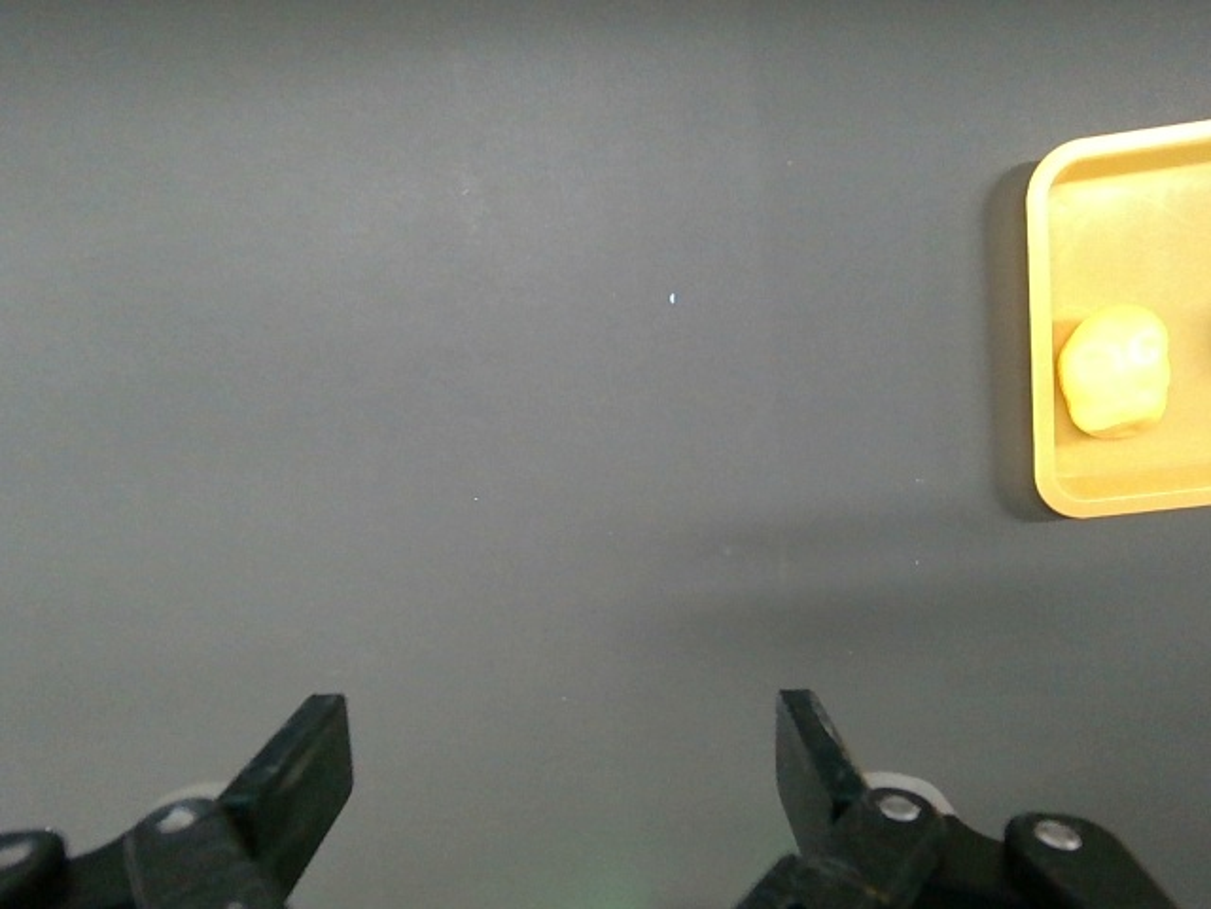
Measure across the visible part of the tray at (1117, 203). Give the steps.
True size ≈ 26.0 cm
Edges: (1119, 135), (1119, 512)
Size in pixels = 512 - 135 = 377 px
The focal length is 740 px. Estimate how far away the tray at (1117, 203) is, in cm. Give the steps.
Distance from the camera = focal length * true size / size in pixels = 740 * 26.0 / 377 = 51.0 cm
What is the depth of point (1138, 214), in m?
0.516
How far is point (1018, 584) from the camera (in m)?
0.569
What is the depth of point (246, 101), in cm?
54.0
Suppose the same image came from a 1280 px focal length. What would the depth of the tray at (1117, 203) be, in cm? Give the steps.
Distance from the camera = focal length * true size / size in pixels = 1280 * 26.0 / 377 = 88.3 cm
